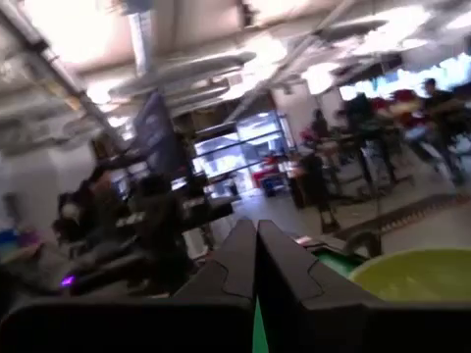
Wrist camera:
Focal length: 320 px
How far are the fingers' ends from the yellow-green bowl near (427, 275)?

~44.3 cm

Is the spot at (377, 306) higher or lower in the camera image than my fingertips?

lower

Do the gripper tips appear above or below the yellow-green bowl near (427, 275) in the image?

above

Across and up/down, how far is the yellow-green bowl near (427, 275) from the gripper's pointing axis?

27.5 cm right / 22.4 cm down

